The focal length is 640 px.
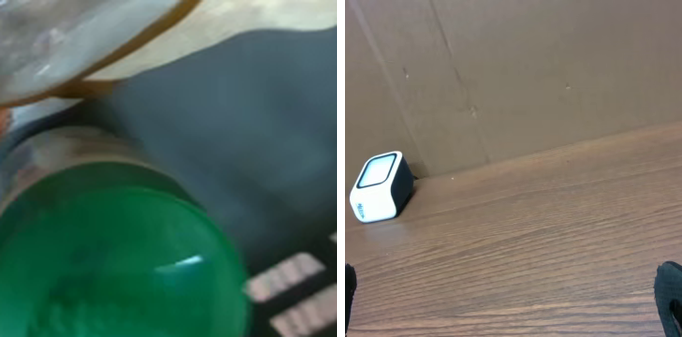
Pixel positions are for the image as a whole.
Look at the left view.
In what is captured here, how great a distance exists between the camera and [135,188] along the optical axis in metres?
0.15

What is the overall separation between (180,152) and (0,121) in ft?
0.23

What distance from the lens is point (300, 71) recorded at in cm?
23.9

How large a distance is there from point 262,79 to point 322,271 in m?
0.07

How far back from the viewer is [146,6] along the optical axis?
0.20 m

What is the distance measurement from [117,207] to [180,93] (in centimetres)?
9.0

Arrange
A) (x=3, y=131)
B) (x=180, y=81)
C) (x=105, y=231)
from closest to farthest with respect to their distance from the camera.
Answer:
(x=105, y=231), (x=3, y=131), (x=180, y=81)

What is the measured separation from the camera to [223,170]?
24.1cm

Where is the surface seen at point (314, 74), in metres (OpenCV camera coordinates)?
(0.050, -0.033, 0.241)

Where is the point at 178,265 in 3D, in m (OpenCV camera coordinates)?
(0.002, 0.023, 0.153)

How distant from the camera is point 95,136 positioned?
0.675 ft

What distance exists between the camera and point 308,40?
0.779ft

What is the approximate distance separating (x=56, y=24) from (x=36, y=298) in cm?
8.4

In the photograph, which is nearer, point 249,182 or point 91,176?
point 91,176

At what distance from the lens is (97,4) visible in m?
0.19

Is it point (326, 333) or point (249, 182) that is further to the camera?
point (249, 182)

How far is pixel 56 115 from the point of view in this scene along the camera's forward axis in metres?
0.22
